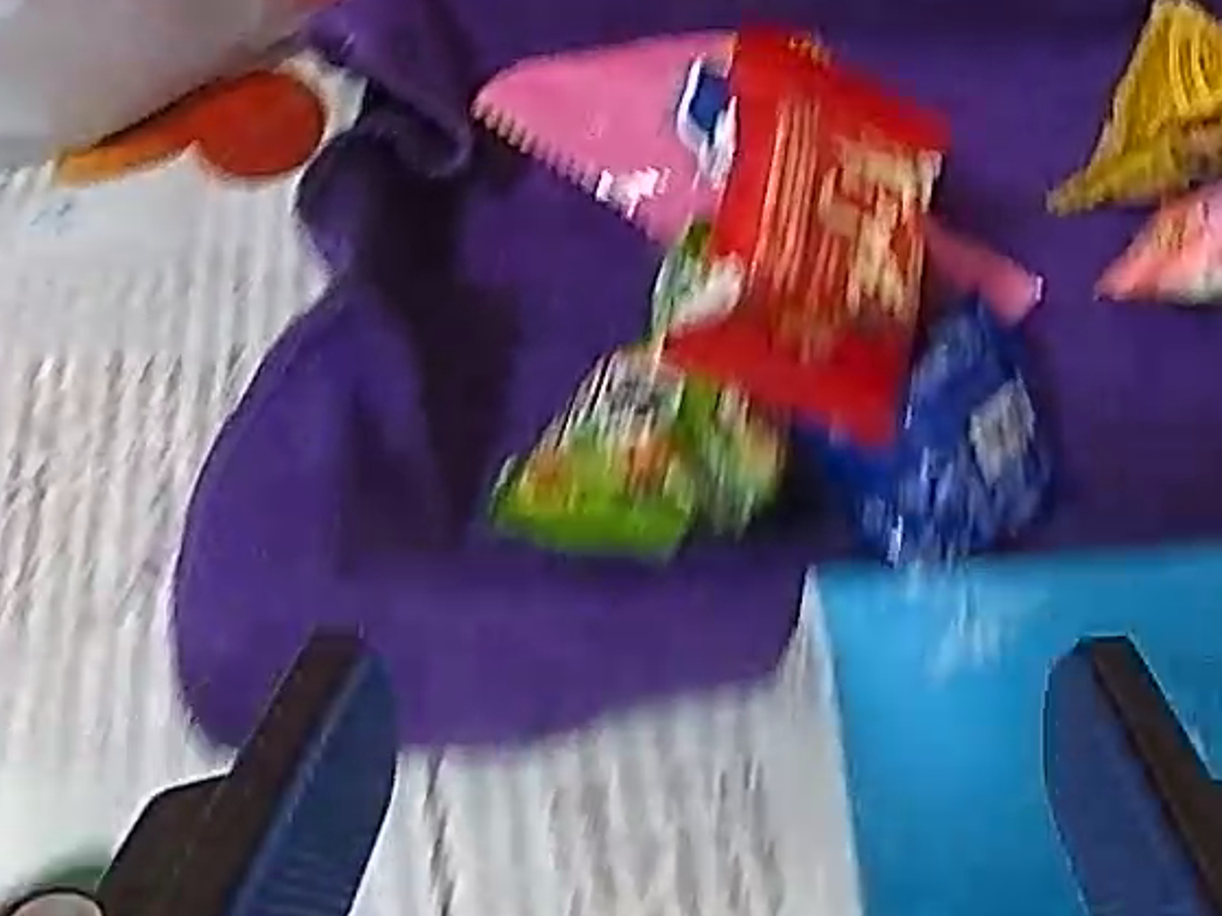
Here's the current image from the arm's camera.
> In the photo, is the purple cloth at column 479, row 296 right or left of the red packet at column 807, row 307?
left
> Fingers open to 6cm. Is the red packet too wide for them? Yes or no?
no
